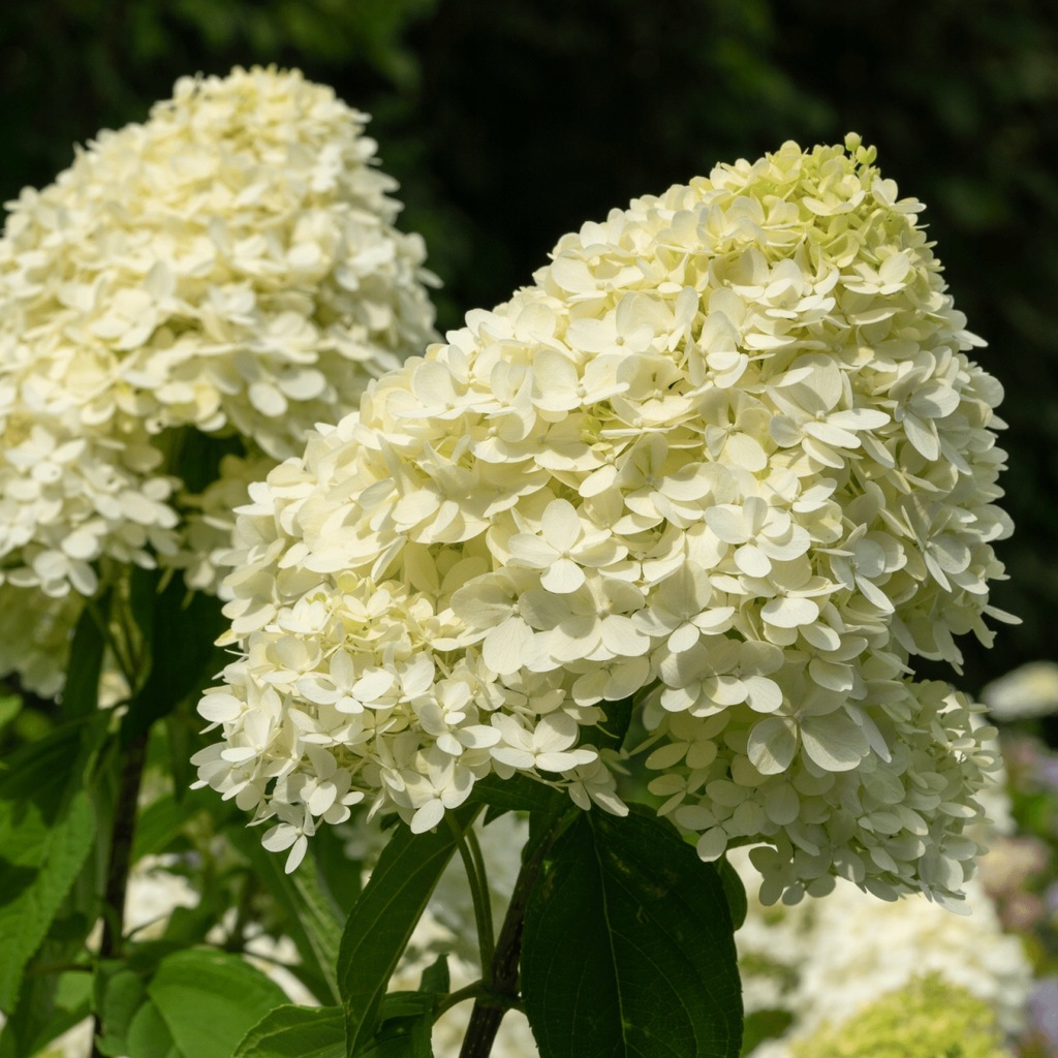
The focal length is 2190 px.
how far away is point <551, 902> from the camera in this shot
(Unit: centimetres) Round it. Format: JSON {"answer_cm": 50}
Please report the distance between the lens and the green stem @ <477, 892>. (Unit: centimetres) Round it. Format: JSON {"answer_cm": 53}
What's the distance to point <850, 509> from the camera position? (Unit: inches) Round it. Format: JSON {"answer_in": 19}
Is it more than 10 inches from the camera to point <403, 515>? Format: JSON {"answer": true}
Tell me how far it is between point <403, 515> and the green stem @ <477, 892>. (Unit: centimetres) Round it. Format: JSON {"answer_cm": 10}
